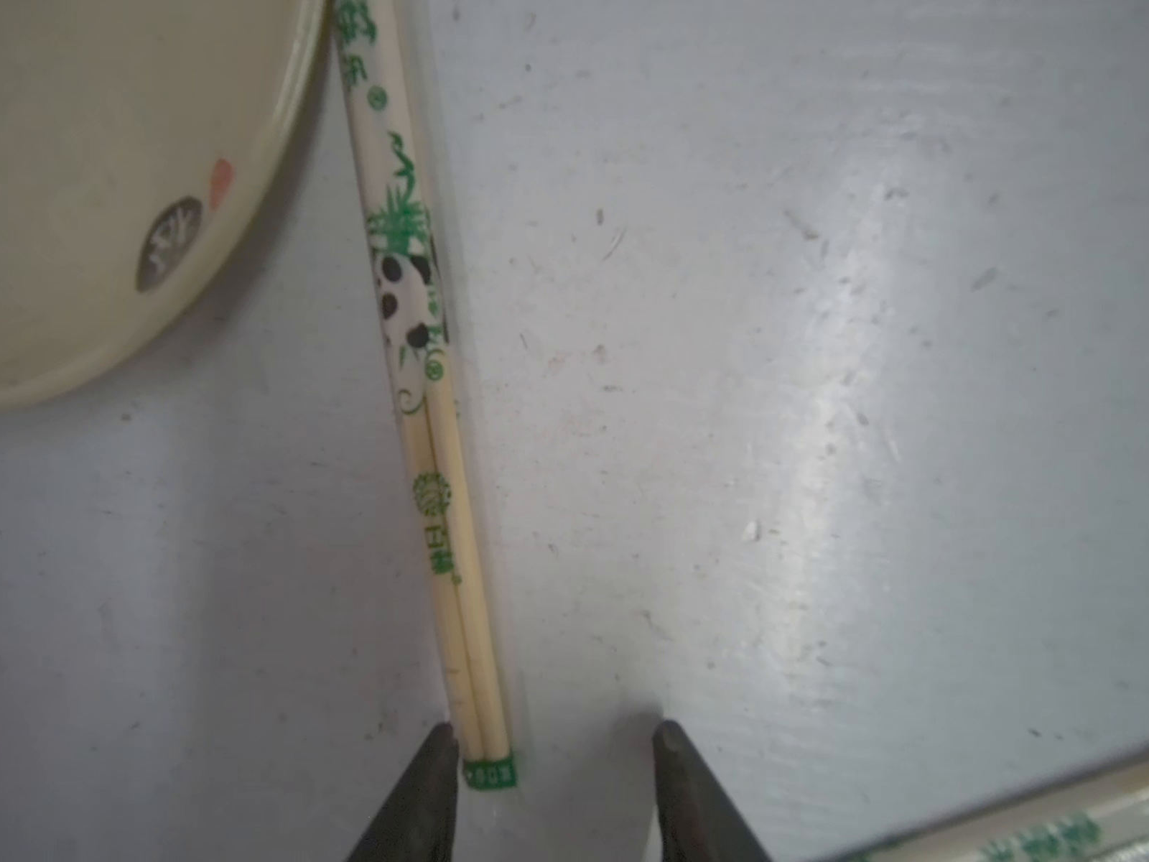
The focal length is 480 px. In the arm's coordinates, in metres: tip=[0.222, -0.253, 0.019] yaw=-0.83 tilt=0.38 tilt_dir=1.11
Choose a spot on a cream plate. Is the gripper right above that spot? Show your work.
Cream plate: pixel (25, 188)
Spot straight below the gripper: (537, 722)
Gap right in the image ≈ -0.098 m
Gap up in the image ≈ 0.100 m
Image right, in the arm's axes = (cos(yaw), sin(yaw)) = (cos(-0.83), sin(-0.83)) = (0.675, -0.738)
Image up, in the arm's axes = (-sin(yaw), cos(yaw)) = (0.738, 0.675)
Move = gap right × image right + gap up × image up = -0.098 × (0.675, -0.738) + 0.100 × (0.738, 0.675) = (0.008, 0.140) m
New position = tip + move = (0.222, -0.253) + (0.008, 0.140) = (0.230, -0.113) m
Length of the move = √(0.008² + 0.140²) = 0.140 m
Lined up (within 0.02 m)? 0.140 ≥ 0.02, so no
